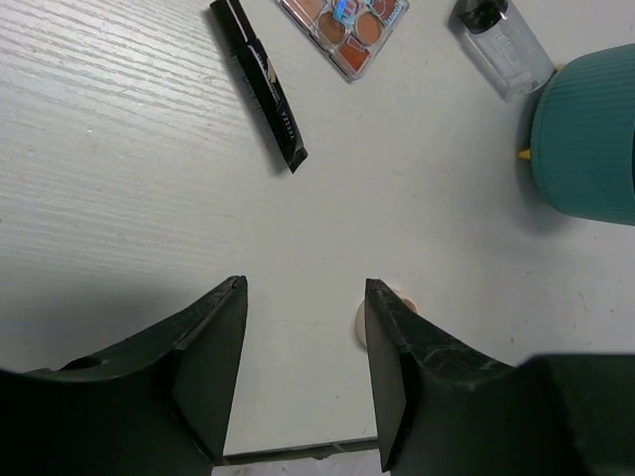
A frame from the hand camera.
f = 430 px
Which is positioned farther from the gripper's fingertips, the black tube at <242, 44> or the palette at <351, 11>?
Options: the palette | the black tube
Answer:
the palette
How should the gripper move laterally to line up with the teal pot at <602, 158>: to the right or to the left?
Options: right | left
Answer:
right
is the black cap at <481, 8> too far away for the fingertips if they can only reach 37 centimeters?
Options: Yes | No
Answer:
No
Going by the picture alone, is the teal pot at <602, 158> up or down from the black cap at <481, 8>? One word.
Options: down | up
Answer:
down
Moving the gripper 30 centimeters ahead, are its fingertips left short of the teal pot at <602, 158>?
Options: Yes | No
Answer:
No
